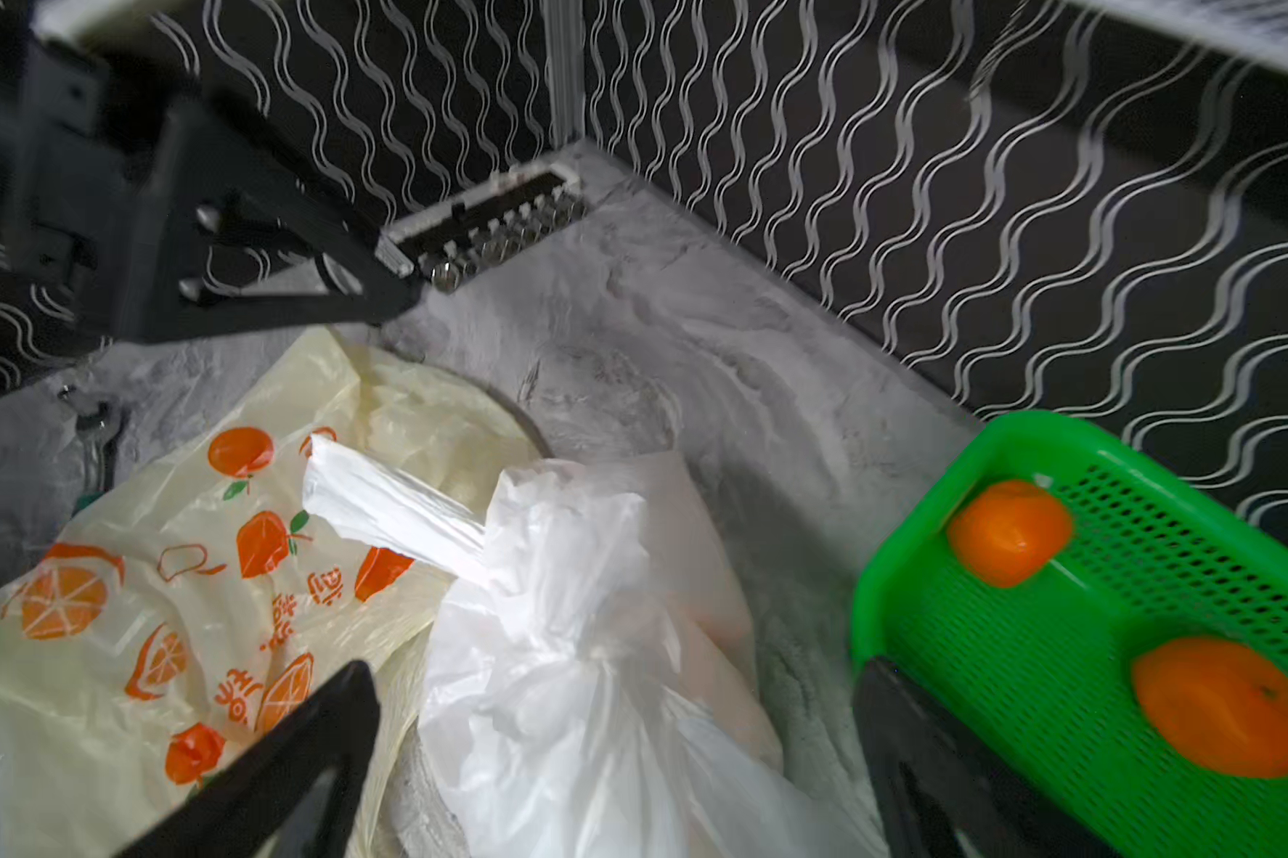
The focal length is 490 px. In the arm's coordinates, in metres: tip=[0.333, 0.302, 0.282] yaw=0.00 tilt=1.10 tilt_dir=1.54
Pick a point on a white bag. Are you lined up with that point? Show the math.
White bag: pixel (589, 665)
Going straight down, the gripper lands at: (606, 738)
Gap right in the picture ≈ -0.007 m
Gap up in the picture ≈ 0.022 m
Picture right, in the arm's axes = (cos(yaw), sin(yaw)) = (cos(0.00), sin(0.00)) = (1.000, 0.000)
Picture up, in the arm's axes = (-sin(yaw), cos(yaw)) = (0.000, 1.000)
Move = gap right × picture right + gap up × picture up = -0.007 × (1.000, 0.000) + 0.022 × (0.000, 1.000) = (-0.007, 0.022) m
New position = tip + move = (0.333, 0.302) + (-0.007, 0.022) = (0.326, 0.324) m
Distance to move = √((-0.007)² + 0.022²) = 0.023 m
Lined up (within 0.02 m)? 0.023 ≥ 0.02, so no
